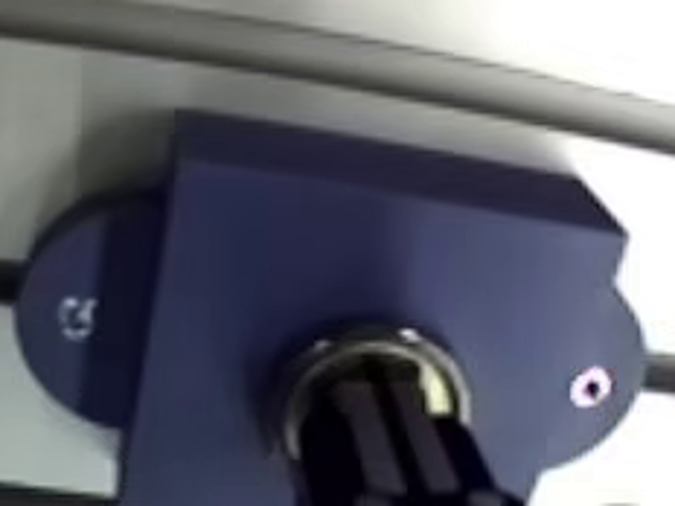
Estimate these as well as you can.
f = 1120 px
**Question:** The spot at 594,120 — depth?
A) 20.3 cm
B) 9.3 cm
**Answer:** A)

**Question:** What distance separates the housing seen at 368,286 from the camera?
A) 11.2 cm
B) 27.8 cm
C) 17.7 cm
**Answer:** C)

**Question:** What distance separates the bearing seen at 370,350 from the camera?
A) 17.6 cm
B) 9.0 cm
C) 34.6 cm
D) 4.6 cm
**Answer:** A)

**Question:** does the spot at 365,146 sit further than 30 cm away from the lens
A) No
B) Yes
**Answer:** A)

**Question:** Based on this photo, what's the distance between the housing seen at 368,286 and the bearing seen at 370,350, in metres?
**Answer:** 0.010 m

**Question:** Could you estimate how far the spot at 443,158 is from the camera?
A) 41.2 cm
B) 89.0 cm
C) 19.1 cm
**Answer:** C)

